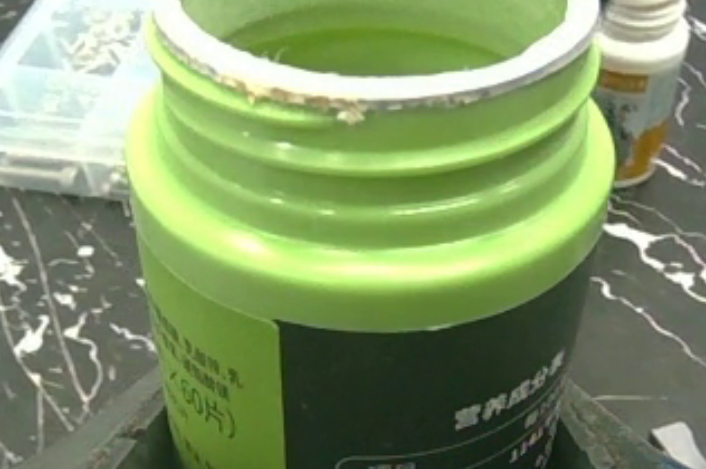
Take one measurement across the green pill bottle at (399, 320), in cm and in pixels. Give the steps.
Real size: about 4.3 cm
Opposite edges: (143, 274), (570, 352)
Size in pixels = sqrt((570 - 143)^2 + (352 - 274)^2) = 434 px
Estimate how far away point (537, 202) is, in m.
0.09
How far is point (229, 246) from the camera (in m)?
0.08
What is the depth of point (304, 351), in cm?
8.6
